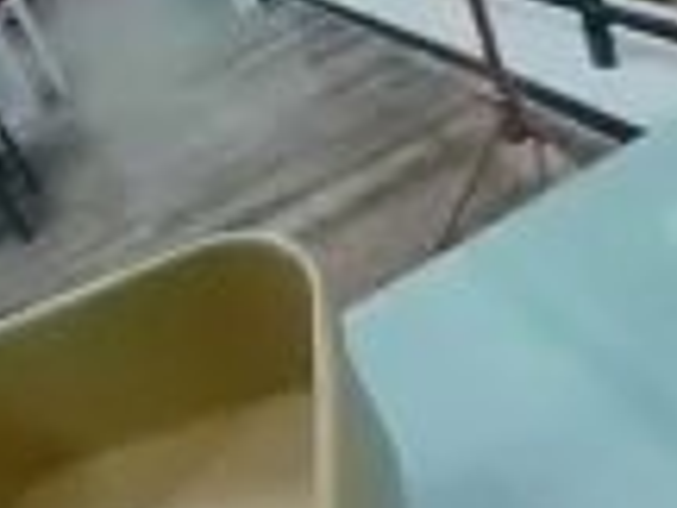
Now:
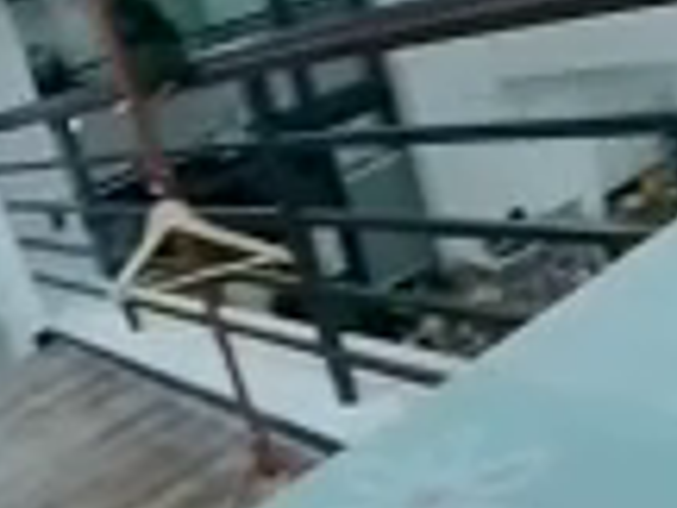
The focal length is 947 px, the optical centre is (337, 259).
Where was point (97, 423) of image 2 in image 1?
[322, 78]
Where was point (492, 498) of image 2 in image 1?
out of view
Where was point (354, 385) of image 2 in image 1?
[613, 46]
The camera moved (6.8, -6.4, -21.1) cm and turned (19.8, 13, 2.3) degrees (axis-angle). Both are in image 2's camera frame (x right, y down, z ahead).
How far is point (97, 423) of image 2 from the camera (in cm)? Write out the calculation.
Same point in image 1: (322, 78)
Lens distortion: small
Corrected for the turn = (322, 78) rotated by (-19.8, -13, -2.3) degrees = (100, 415)
Shift in y = 415 − 423 = -8 px, too small to triangulate
Depth ≈ 289.2 cm
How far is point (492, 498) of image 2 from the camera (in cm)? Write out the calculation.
Same point in image 1: out of view, so can't triangulate
Depth ≈ 55.9 cm
